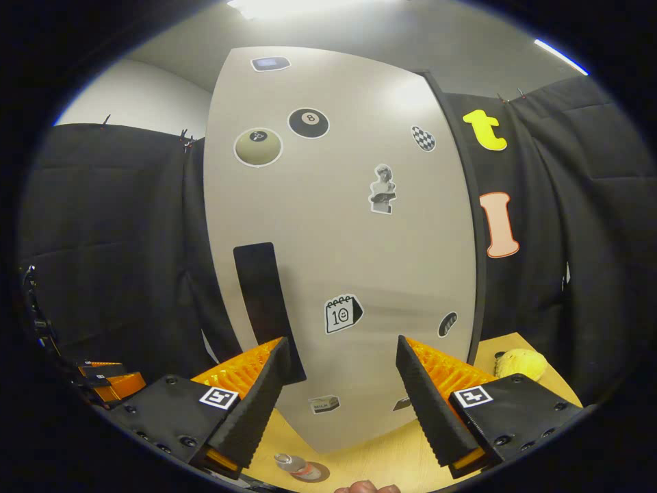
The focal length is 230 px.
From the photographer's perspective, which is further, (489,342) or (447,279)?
(489,342)

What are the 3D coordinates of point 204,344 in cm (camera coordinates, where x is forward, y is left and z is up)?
(80.2, 58.5, -50.3)

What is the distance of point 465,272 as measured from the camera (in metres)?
0.294

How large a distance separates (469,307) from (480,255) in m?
0.102

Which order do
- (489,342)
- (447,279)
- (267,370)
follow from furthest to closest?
(489,342) → (447,279) → (267,370)

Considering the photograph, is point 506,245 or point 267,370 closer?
point 267,370

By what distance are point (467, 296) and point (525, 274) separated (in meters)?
0.747

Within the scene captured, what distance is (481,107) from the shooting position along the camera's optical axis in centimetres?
70.0

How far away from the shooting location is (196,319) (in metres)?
0.805

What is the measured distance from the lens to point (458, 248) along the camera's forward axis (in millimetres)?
286

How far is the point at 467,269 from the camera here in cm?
29.5

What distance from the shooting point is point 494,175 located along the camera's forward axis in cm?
70.9

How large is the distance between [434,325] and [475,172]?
821 mm

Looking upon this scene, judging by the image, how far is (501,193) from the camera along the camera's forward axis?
0.703m

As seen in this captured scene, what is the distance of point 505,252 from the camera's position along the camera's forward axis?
2.319 feet

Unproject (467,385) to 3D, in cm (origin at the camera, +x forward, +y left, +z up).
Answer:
(6.7, -6.4, -7.4)

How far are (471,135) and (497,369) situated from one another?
3.599 ft

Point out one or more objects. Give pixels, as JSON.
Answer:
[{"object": "bottle", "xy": [298, 466]}, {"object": "sticker-covered cabinet door", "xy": [341, 226]}]
